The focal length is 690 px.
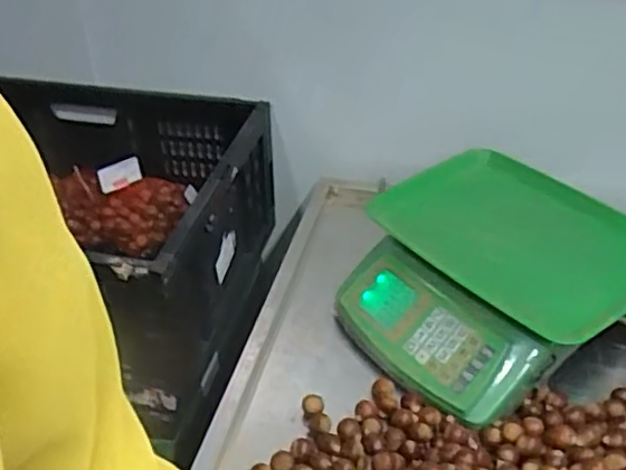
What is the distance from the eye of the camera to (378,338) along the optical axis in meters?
0.756

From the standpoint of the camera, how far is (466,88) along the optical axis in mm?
1188

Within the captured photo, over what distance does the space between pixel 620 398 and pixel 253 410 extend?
37.6cm

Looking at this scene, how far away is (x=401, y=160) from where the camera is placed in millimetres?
1411

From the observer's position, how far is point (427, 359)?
0.717m

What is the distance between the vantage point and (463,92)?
3.937 feet

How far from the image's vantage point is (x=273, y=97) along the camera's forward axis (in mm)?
1033

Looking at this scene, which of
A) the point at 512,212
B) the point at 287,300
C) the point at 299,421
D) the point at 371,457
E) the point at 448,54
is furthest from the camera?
the point at 448,54

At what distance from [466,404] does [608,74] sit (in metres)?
0.602

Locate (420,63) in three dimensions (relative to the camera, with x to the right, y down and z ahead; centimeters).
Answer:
(17.9, -28.4, 114.9)

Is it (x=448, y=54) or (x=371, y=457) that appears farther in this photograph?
(x=448, y=54)

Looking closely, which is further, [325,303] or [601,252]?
[325,303]

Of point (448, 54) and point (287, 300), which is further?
point (448, 54)

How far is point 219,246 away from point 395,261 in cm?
23.3

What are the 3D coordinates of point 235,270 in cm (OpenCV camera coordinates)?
(-10.8, 4.9, 96.3)

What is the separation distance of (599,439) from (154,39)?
815 mm

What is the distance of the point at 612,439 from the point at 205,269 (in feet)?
1.555

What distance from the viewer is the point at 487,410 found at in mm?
673

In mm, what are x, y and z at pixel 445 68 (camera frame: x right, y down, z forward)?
(221, -277, 1157)

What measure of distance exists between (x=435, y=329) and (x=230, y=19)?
0.500 m

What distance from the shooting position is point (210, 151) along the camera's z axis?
40.30 inches

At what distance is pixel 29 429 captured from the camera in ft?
0.728

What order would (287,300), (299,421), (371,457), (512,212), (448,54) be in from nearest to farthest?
(371,457) → (299,421) → (512,212) → (287,300) → (448,54)
